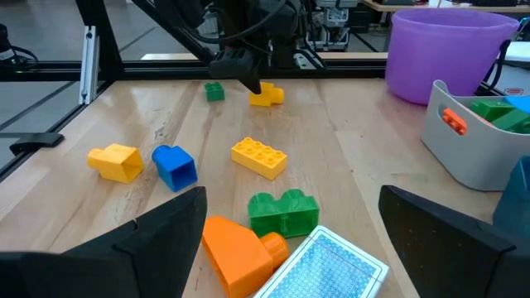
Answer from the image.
**If you cropped inward from the left edge of this photo, which would be cut off first, the green brick @ (282, 212) or the blue brick @ (175, 165)?**
the blue brick

**Suppose the photo is turned upside down. Does the green brick @ (282, 212) end up nearer the top than the blue brick @ (175, 165)?**
yes

**Which direction, right or left in the image, do you nudge the flat yellow brick @ (258, 156) to move it nearer the blue brick @ (175, 165)?**
left

